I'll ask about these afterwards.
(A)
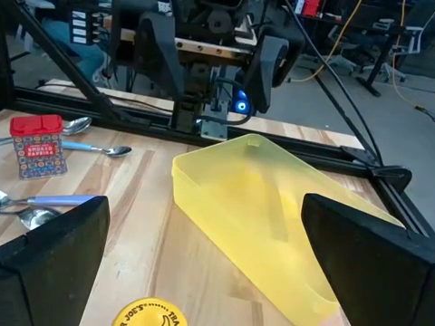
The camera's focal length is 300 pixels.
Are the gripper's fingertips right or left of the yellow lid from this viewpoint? Right
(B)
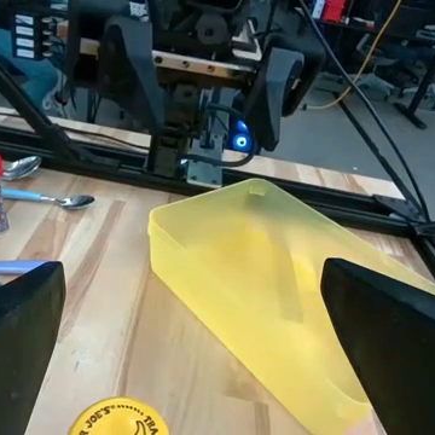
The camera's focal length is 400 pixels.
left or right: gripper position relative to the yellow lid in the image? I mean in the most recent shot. Right
